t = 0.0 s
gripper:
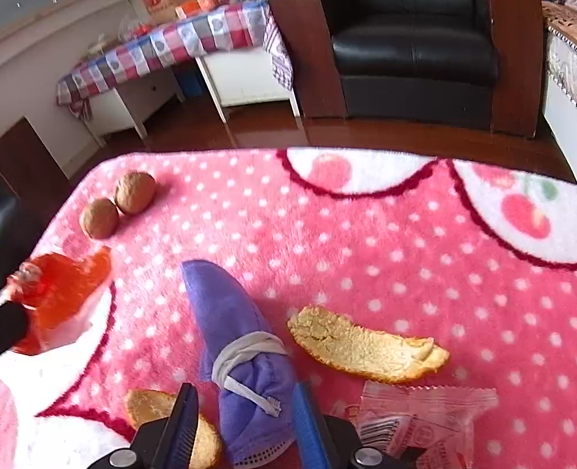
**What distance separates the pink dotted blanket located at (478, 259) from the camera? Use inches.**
6.8 inches

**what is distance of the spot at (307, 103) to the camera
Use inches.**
51.7 inches

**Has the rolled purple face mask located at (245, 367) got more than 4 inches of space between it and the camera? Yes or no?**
yes

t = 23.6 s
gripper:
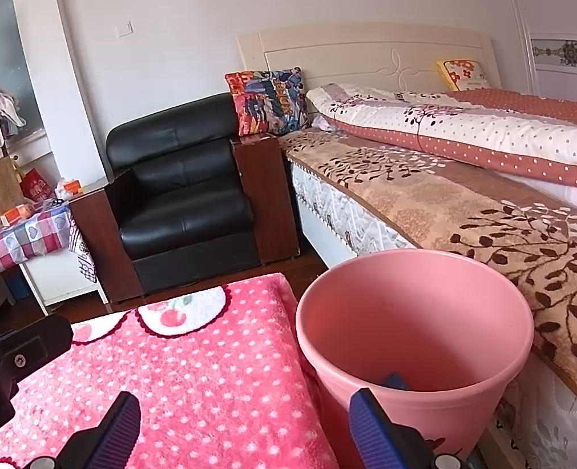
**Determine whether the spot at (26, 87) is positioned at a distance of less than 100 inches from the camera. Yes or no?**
yes

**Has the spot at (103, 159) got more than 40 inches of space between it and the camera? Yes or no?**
yes

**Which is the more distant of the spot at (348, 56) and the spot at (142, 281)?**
the spot at (348, 56)

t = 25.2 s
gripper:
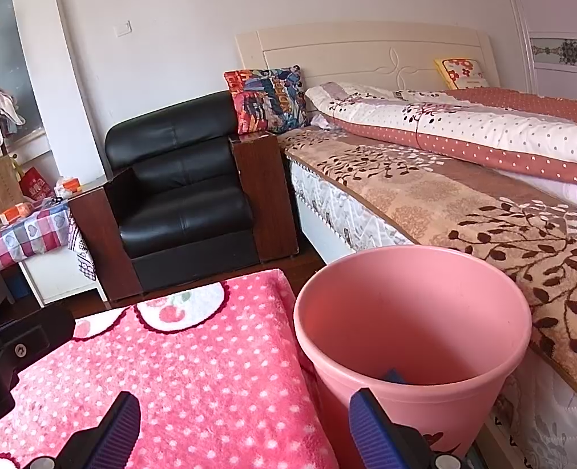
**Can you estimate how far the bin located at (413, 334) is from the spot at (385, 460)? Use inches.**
14.5 inches

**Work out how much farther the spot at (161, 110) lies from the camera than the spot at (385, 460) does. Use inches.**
67.8 inches

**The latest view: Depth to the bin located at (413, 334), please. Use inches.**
16.3 inches

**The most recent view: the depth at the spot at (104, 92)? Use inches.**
69.5 inches

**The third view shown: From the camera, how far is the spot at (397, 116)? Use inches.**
39.0 inches

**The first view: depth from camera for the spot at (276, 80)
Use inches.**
52.0 inches

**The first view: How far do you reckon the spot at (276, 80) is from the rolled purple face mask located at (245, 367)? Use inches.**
53.8 inches

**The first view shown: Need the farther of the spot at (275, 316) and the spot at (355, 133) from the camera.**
the spot at (355, 133)

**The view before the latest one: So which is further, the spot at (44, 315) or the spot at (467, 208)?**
the spot at (44, 315)

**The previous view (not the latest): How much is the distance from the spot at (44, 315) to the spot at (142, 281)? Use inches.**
27.3 inches

